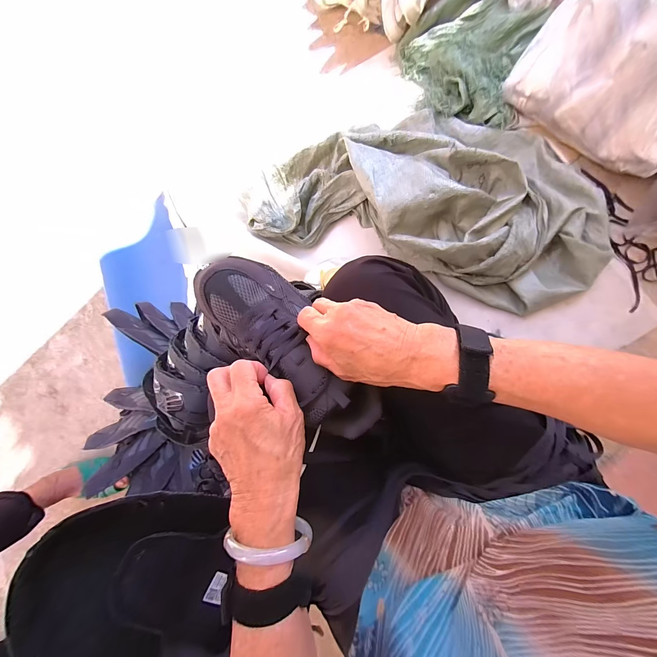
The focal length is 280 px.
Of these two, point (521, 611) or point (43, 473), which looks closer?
point (521, 611)

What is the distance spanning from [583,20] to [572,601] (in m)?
1.009

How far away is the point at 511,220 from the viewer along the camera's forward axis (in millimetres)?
638

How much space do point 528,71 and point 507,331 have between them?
633 mm

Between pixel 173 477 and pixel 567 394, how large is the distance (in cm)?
68.2

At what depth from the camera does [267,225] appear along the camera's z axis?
2.389ft

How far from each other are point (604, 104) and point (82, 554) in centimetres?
115.0

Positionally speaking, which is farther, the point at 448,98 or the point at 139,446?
the point at 448,98

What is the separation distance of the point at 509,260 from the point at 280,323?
22.69 inches

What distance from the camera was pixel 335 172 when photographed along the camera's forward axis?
0.732m

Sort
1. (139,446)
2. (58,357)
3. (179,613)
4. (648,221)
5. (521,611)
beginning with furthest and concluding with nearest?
(58,357), (648,221), (139,446), (179,613), (521,611)

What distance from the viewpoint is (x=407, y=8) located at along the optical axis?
29.58 inches

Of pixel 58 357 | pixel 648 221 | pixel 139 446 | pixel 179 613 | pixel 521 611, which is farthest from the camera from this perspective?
pixel 58 357

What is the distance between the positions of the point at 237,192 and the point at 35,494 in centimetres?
92.3

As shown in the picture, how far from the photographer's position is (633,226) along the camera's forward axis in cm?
68.1

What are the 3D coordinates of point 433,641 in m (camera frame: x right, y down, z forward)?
(0.084, 0.250, 0.227)

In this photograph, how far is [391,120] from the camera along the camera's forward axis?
2.714 ft

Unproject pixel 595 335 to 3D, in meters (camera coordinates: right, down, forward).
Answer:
(0.626, 0.017, 0.669)

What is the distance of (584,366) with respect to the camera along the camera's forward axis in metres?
0.192

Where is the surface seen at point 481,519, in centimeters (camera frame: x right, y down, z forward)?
(14.5, 18.1, 27.0)

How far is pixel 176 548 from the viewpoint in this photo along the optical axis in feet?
0.937

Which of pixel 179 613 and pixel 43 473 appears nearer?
pixel 179 613

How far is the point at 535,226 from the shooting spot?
2.072 feet
